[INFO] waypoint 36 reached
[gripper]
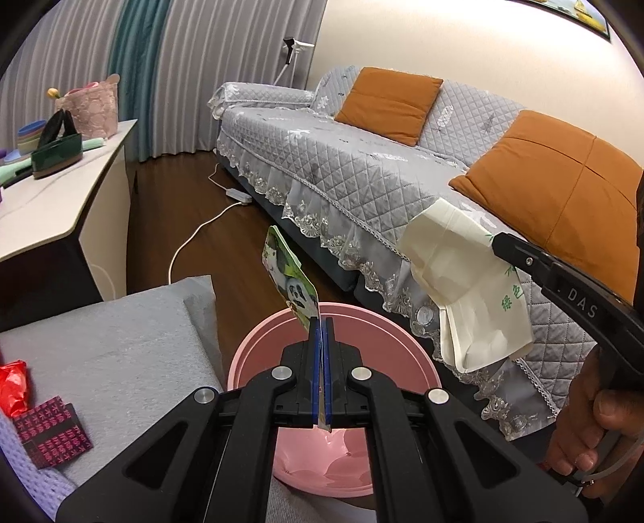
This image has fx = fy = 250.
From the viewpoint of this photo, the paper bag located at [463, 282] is 0.182 metres away.
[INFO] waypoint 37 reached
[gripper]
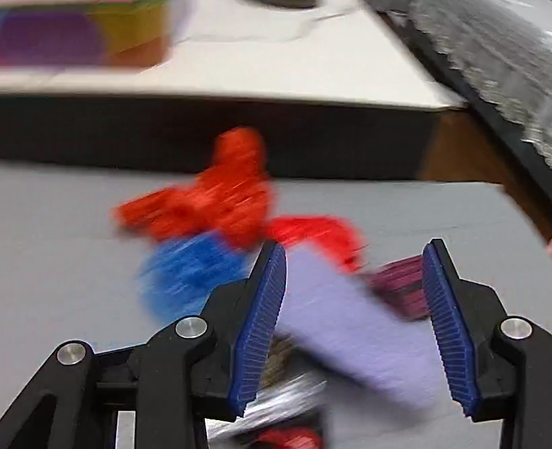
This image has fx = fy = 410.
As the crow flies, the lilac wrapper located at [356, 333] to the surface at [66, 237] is 0.266 metres.
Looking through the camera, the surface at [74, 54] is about 0.359 metres away.
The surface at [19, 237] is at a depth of 0.341 metres.
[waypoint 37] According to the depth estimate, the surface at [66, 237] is 0.351 metres from the camera.
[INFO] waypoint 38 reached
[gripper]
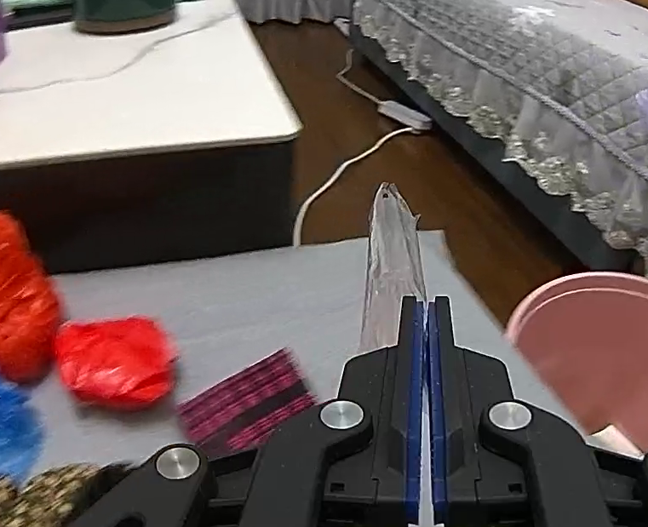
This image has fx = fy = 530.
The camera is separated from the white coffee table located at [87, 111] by 0.375 metres.
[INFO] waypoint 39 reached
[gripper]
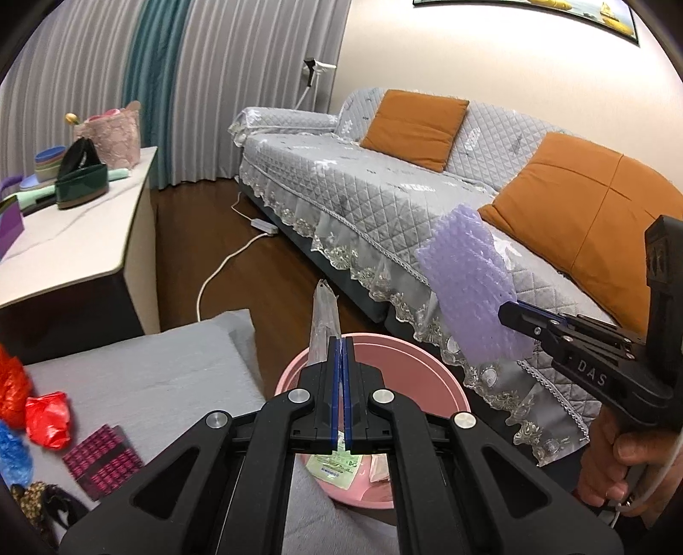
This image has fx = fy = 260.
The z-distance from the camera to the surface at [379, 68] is 1.404 metres.
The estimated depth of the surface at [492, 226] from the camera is 0.495 metres.
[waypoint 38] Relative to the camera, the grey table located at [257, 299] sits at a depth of 0.373 metres.
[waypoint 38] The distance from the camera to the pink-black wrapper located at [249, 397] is 0.280 metres.
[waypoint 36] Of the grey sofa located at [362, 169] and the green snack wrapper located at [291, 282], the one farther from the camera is the grey sofa.
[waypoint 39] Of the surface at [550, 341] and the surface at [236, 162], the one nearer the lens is the surface at [550, 341].
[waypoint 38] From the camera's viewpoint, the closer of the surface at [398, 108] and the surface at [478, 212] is the surface at [478, 212].
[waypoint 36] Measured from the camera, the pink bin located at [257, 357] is 0.282 metres away.
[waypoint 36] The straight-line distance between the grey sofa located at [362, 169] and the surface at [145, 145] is 1.803 metres.
